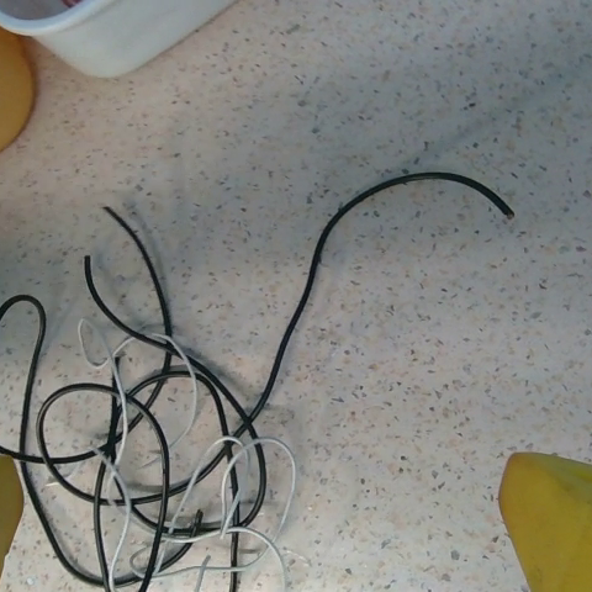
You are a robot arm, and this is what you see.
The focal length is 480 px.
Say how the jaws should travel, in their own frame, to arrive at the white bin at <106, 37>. 7.6 cm to the left, 8.5 cm up, 20.9 cm forward.
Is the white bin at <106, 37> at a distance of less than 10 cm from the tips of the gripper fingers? No.
